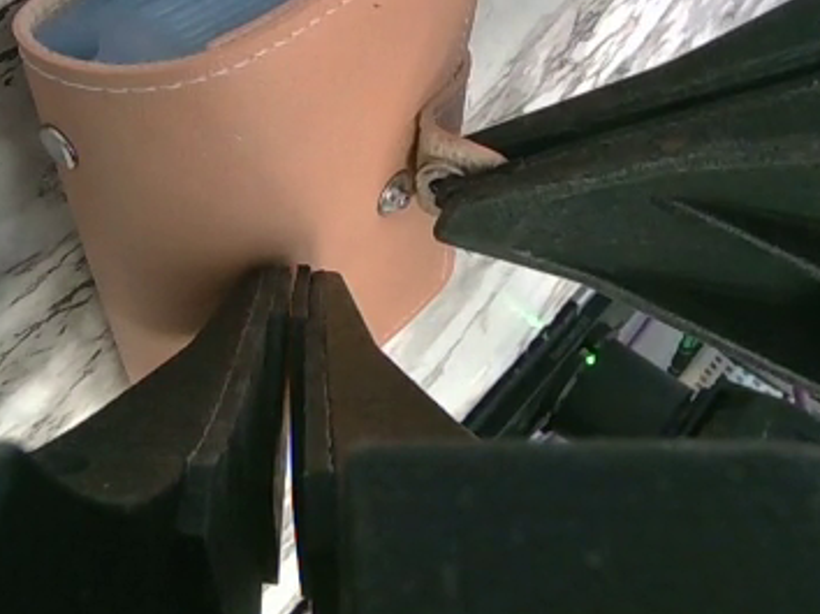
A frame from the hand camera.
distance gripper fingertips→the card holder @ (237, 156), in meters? Distance is 0.036 m.
